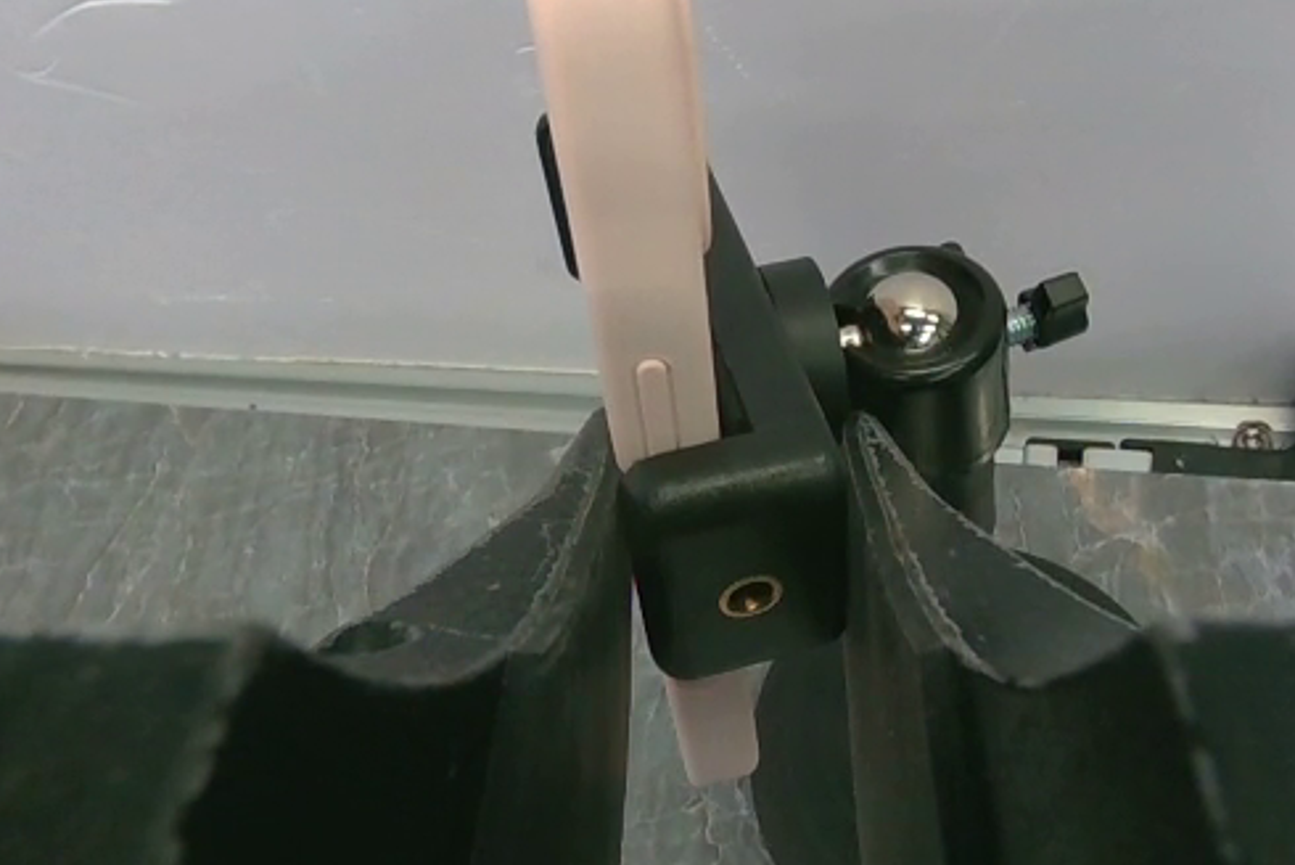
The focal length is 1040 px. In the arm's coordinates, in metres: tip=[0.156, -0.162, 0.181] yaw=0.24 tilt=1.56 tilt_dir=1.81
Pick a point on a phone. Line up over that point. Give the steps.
Phone: at (609, 54)
Spot straight below the gripper: (743, 440)
Error right in the image ≈ 0.010 m, after correcting for the viewing angle (in raw pixels, the point is left of the landing spot)
Error up in the image ≈ -0.007 m, after correcting for the viewing angle (in raw pixels, the point is above the landing spot)
Image right, in the arm's axes = (cos(yaw), sin(yaw)) = (cos(0.24), sin(0.24)) = (0.971, 0.238)
Image up, in the arm's axes = (-sin(yaw), cos(yaw)) = (-0.238, 0.971)
Move = error right · image right + error up · image up = 0.010 · (0.971, 0.238) + (-0.007) · (-0.238, 0.971) = (0.011, -0.004) m
Goal = tip + move = (0.156, -0.162) + (0.011, -0.004) = (0.167, -0.166) m
Distance to move = √(0.011² + (-0.004)²) = 0.012 m
Lined up before moving (within 0.02 m)? 0.012 < 0.02, so yes
